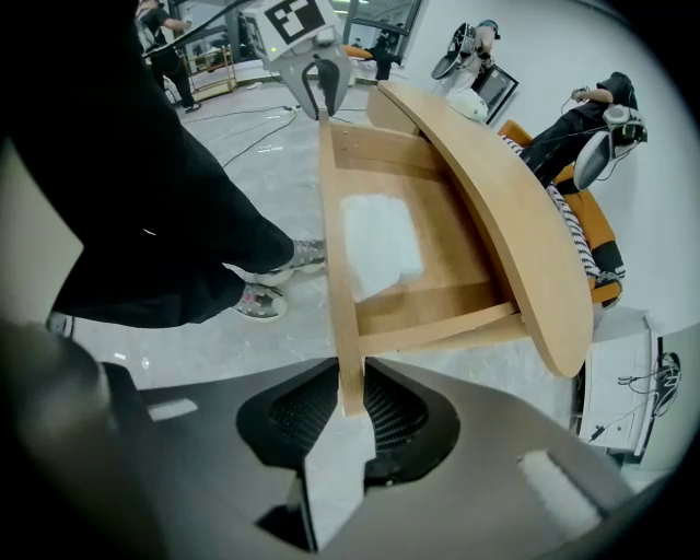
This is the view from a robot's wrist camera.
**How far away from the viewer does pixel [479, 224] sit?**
25.4 cm

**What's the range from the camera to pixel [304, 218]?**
61.2 cm

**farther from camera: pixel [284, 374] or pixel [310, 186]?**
Pixel [310, 186]

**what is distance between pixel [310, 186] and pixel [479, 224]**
67.0 cm

